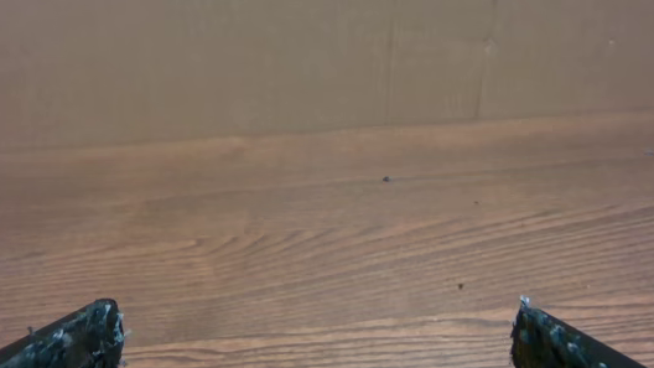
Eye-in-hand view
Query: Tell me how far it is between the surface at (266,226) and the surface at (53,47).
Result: Roughly 40 cm in a straight line.
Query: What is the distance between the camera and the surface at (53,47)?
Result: It's 53 cm away.
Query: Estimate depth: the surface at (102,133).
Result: Somewhere near 59 cm.
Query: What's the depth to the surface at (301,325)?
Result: 30 cm from the camera.
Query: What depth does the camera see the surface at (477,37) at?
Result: 58 cm from the camera.
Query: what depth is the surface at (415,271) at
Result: Looks like 35 cm.
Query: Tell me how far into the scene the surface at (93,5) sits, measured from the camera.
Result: Roughly 51 cm.
